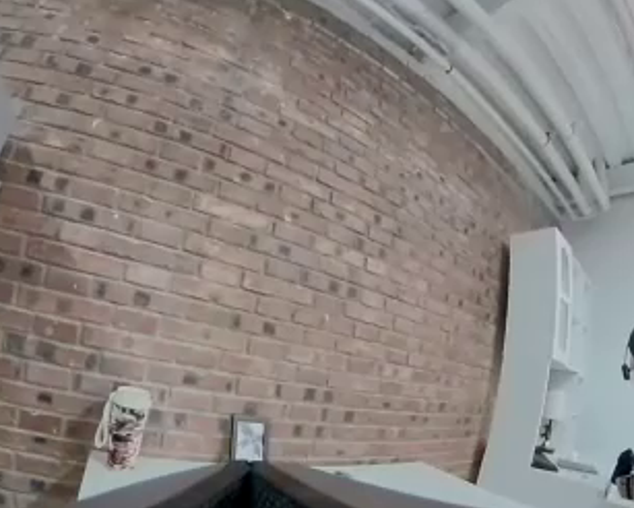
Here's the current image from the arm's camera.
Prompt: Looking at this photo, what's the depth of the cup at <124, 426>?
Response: I'd estimate 0.485 meters.

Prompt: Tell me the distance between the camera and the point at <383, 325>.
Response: 1.077 meters, roughly.

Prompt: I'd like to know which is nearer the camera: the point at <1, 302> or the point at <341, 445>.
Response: The point at <1, 302> is the nearer one.

